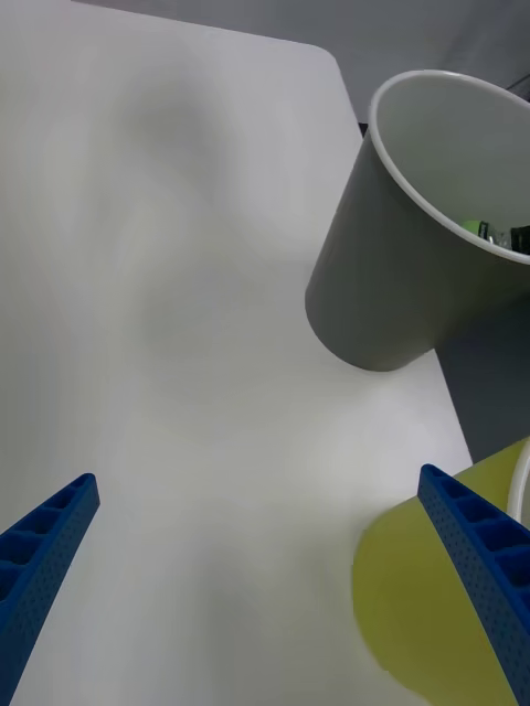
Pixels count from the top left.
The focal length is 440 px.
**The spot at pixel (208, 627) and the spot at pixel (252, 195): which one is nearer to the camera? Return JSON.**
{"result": "spot at pixel (208, 627)"}

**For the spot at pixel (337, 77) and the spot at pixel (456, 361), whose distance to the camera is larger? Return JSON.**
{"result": "spot at pixel (337, 77)"}

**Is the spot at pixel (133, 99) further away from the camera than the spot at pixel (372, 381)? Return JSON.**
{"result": true}

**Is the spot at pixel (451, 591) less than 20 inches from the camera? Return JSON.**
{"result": true}

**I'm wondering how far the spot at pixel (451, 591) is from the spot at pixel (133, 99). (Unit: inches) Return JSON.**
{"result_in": 26.8}

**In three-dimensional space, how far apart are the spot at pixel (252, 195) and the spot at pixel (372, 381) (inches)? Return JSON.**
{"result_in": 11.5}

